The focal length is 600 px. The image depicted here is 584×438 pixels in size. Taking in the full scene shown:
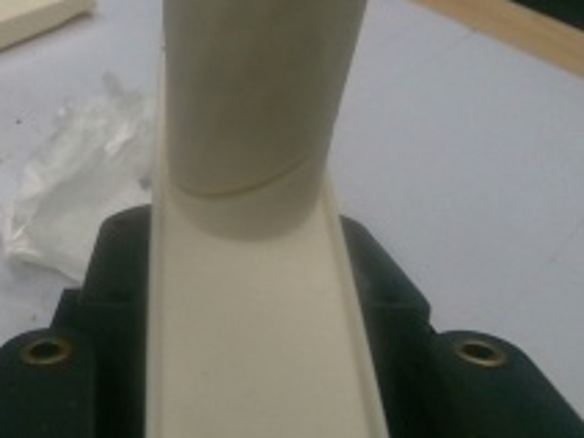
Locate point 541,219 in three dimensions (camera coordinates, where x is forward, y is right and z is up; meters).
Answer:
(0.300, 0.112, 0.000)

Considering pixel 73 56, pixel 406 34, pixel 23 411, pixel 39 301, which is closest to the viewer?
pixel 23 411

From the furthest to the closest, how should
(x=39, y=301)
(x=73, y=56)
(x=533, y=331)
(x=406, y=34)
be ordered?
1. (x=406, y=34)
2. (x=73, y=56)
3. (x=533, y=331)
4. (x=39, y=301)

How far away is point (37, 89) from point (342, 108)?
16.5 cm

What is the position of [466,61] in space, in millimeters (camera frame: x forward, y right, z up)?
(388, 102, 94)

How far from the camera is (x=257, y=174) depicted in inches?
3.49

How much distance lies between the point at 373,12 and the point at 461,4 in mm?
94

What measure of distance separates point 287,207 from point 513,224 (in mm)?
226

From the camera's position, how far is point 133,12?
0.373 meters

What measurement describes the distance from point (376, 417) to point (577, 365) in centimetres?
20.1

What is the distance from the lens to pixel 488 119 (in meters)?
0.349

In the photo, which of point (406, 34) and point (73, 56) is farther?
point (406, 34)

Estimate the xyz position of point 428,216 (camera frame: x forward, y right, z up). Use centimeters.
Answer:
(28.9, 6.0, 0.1)

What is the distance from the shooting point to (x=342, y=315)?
0.083m

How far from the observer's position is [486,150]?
1.082 feet

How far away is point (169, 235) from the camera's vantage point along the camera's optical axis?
89 millimetres

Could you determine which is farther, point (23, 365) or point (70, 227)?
point (70, 227)

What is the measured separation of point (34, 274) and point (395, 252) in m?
0.152

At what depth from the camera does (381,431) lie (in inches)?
2.84

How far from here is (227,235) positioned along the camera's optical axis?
0.296ft

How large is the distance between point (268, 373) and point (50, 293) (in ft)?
0.565

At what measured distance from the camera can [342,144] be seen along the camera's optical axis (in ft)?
1.034

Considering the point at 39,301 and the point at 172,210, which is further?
the point at 39,301
